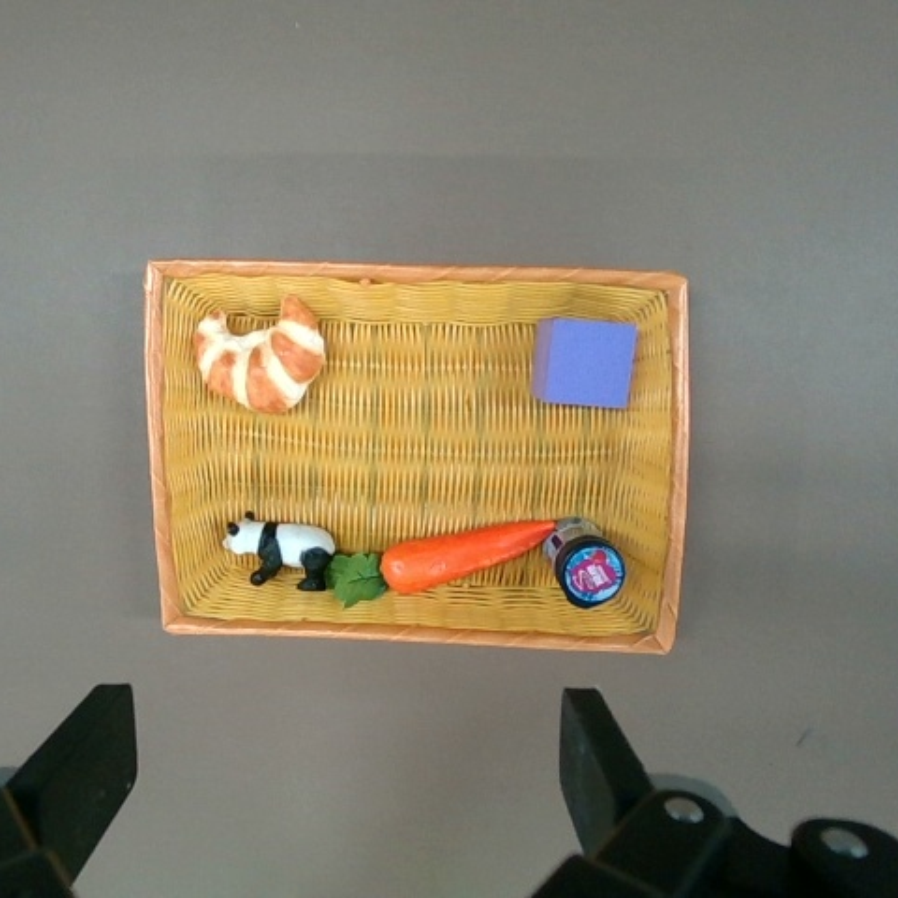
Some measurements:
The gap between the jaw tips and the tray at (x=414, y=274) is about 40.9 cm.
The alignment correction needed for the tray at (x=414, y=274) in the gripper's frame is 2.5 cm right and 16.2 cm up.
